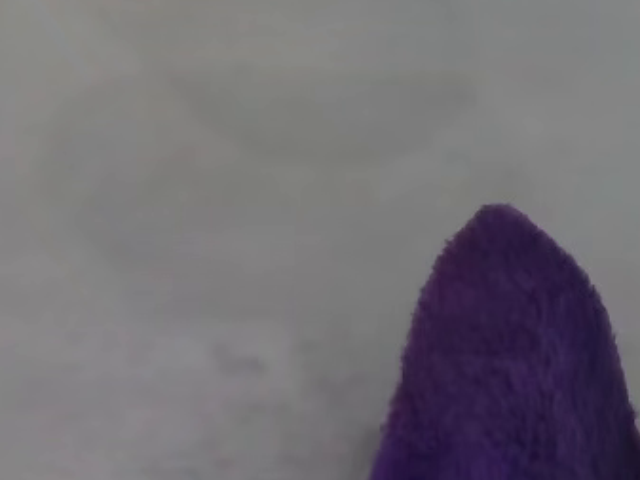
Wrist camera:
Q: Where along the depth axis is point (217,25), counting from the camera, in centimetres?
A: The depth is 27.2cm.
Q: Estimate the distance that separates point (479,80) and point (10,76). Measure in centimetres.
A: Straight line: 11.0cm.
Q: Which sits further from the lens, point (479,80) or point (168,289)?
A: Point (479,80), it's more distant.
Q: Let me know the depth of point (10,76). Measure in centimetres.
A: The depth is 25.4cm.
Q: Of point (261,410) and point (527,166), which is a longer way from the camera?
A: Point (527,166), I'd say.
